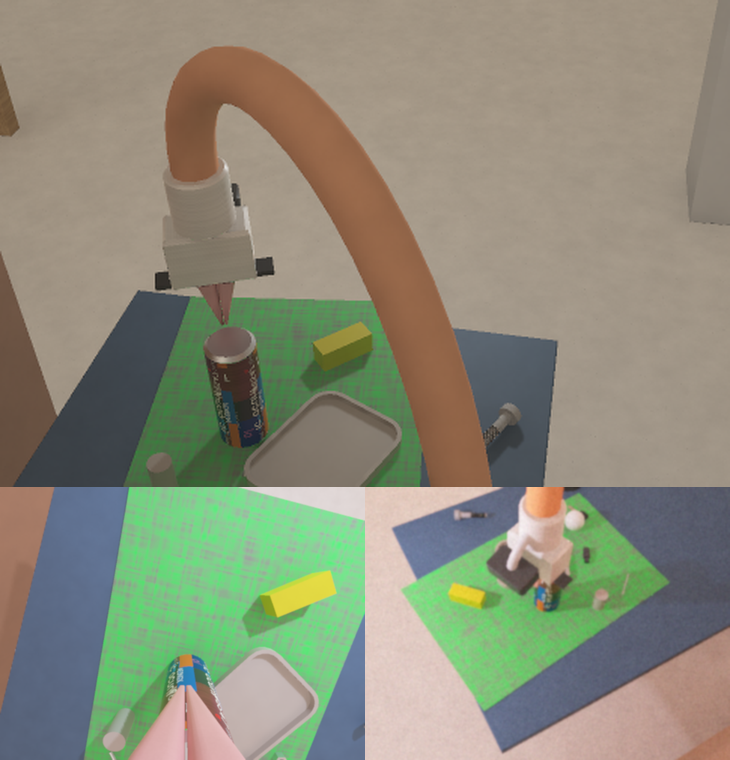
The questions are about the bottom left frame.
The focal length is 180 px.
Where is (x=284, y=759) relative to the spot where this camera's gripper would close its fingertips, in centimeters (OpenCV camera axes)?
(13.8, 14.6, 13.7)

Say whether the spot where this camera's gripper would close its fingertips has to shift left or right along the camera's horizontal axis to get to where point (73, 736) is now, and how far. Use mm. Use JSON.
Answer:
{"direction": "left", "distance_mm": 155}

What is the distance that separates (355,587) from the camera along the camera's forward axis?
215 millimetres

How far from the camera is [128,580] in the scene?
0.21 meters

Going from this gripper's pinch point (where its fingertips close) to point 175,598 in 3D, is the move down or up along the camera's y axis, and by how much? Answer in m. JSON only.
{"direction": "up", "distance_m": 0.070}

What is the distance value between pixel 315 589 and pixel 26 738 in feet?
1.36

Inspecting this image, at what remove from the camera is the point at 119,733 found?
0.20m

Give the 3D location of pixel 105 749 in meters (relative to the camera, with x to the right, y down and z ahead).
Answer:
(-0.108, 0.178, 0.251)

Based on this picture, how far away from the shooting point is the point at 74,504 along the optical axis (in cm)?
20.1

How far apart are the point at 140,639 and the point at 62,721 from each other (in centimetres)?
16.2

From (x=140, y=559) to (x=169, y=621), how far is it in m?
0.08

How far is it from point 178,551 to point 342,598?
207 millimetres

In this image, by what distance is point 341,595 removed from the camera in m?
0.22

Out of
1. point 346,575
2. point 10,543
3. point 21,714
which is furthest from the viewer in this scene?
point 10,543

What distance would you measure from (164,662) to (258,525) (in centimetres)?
19.6

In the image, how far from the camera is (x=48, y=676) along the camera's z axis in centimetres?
23.6

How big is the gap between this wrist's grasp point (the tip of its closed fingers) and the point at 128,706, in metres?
0.17

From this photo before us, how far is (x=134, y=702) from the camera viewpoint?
0.24 meters

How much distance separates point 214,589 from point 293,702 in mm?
183

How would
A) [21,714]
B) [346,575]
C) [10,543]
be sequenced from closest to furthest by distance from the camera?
[346,575]
[21,714]
[10,543]

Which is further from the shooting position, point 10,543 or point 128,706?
point 10,543

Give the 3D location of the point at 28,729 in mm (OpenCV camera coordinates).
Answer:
(-213, 148, 248)

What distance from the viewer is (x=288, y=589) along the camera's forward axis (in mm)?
189

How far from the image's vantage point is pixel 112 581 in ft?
0.71

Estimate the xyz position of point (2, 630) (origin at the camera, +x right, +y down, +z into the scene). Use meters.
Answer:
(-0.434, 0.018, 0.431)

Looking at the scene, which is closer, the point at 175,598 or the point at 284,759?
the point at 175,598
